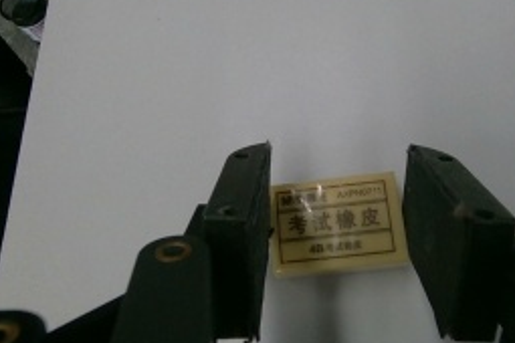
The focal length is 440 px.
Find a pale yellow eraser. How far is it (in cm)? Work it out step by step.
Pixel: (338, 224)
Edges: (331, 180), (341, 271)
Size in the image = √((341 - 331)² + (271 - 180)²) = 92 px
Physical size ≈ 2.2 cm
Distance = focal length × physical size / size in the image = 440 × 2.2 / 92 = 10.5 cm
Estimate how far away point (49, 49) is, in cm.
15.1
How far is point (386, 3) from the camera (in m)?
0.14
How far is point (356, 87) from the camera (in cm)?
13.2
